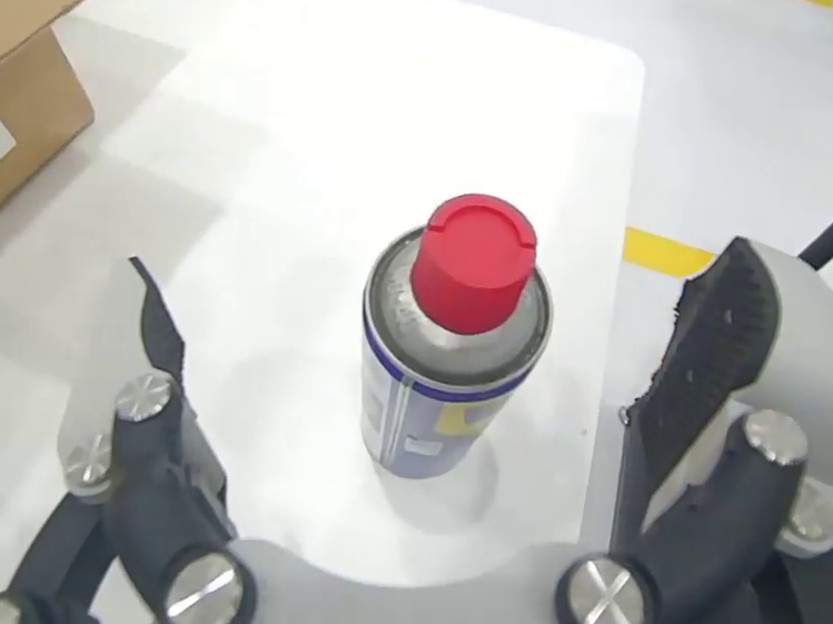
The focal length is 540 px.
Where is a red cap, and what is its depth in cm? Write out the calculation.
Pixel: (473, 264)
Edges: (443, 328), (501, 200)
Size in pixels = sqrt((501 - 443)**2 + (328 - 200)**2) = 141 px
Actual size ~ 4.2 cm
Depth = focal length * actual size / size in pixels = 540 * 4.2 / 141 = 16.1 cm
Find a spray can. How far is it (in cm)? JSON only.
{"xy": [458, 316], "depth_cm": 15.8}
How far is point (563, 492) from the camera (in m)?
0.296
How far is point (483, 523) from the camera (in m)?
0.284
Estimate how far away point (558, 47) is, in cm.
51.8
